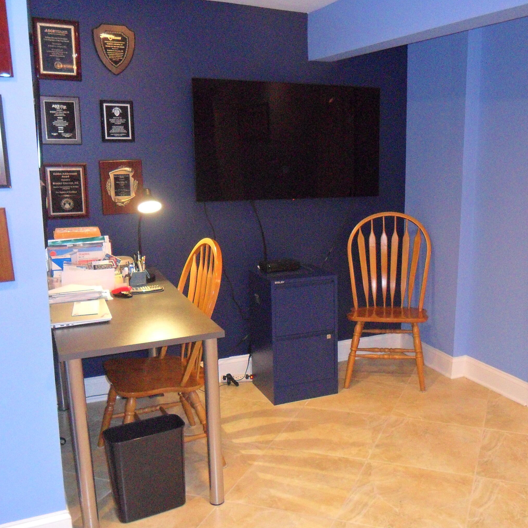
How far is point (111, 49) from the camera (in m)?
3.277
